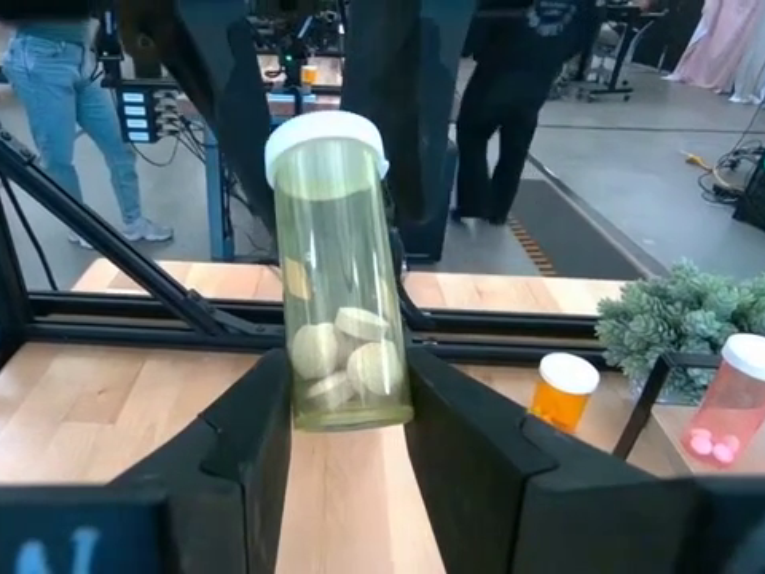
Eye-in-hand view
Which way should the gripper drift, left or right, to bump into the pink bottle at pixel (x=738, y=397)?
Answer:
right
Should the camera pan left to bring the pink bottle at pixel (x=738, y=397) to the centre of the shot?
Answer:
no
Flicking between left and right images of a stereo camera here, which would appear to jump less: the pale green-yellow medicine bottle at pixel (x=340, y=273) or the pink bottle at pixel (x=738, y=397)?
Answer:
the pink bottle
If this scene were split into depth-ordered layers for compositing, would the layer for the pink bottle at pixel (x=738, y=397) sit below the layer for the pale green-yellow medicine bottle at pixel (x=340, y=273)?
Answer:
yes
